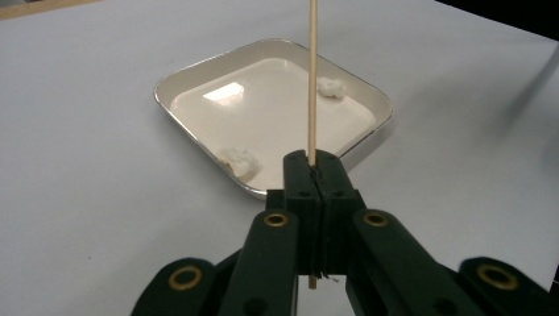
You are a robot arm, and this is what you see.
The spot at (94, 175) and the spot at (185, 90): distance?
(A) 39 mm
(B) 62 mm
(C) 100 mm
C
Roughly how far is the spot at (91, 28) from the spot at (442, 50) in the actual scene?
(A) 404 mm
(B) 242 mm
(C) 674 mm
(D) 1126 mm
A
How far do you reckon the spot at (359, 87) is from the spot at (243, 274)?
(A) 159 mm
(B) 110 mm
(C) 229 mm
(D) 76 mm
C
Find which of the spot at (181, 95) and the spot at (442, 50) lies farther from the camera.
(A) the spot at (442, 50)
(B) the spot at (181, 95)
A
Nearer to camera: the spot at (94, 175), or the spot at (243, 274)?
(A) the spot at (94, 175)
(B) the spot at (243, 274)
B
